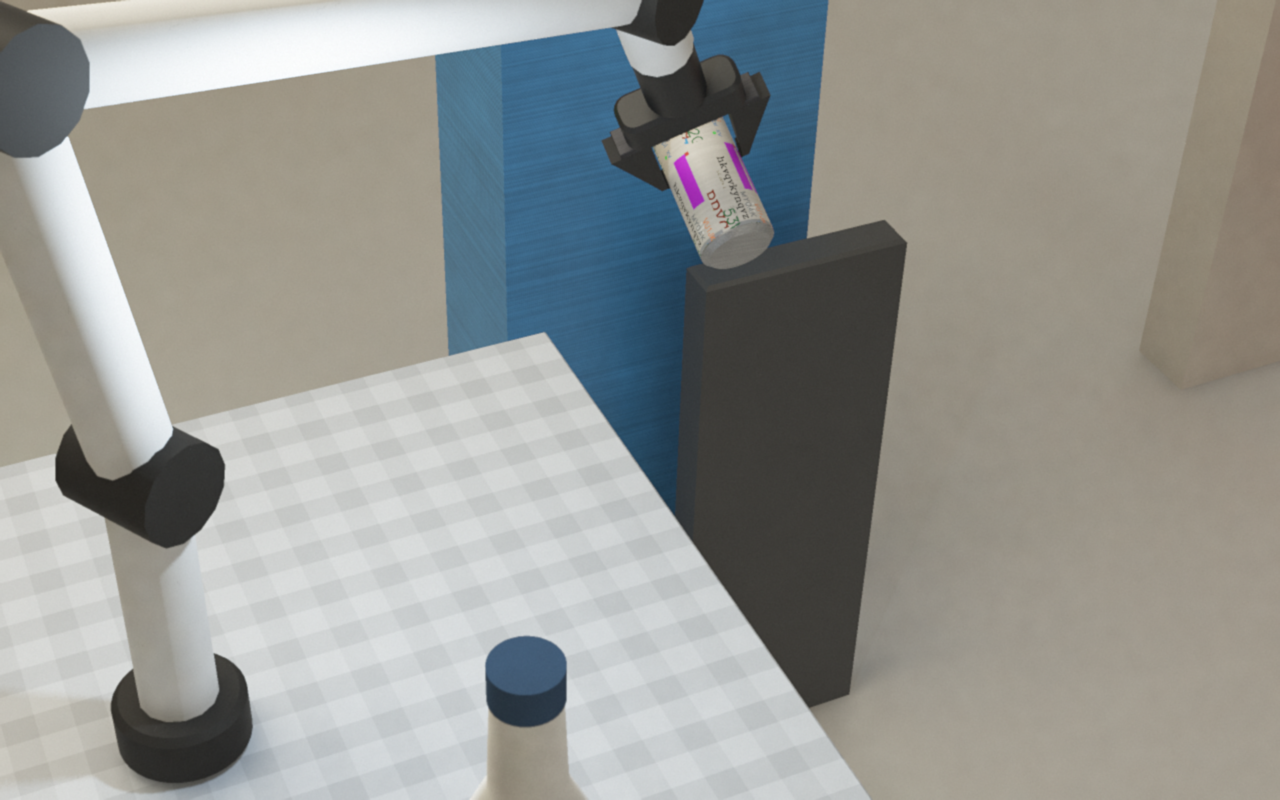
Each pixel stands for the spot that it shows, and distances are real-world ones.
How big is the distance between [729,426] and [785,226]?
221 millimetres

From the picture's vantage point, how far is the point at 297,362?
291.3 centimetres

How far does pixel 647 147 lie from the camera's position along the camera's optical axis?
1.292 meters

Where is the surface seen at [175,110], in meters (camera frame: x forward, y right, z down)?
(3.473, -0.812, -0.506)

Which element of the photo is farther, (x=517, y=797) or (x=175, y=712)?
(x=175, y=712)

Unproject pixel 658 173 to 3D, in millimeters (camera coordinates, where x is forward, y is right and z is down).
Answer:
(1348, 13, -154)

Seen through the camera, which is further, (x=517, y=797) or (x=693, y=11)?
(x=693, y=11)

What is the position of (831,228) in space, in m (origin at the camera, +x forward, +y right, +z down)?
(3.228, 0.311, -0.279)

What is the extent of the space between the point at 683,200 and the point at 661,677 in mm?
371

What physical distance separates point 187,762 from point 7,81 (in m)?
0.424

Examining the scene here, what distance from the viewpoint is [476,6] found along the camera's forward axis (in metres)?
1.006

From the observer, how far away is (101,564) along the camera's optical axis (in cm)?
119.5

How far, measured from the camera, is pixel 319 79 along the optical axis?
3.571 metres

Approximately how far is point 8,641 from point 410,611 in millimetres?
230

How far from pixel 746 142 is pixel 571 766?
0.479 metres

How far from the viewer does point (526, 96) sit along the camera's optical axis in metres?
1.854

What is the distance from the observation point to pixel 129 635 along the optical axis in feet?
3.354

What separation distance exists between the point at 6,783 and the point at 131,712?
7.8cm

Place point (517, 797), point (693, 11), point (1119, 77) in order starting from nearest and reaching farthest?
point (517, 797), point (693, 11), point (1119, 77)

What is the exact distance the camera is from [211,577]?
118.9 cm

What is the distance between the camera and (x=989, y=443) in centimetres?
280.3

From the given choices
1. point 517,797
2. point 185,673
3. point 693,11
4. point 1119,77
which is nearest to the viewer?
point 517,797

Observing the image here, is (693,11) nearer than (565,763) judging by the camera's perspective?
No
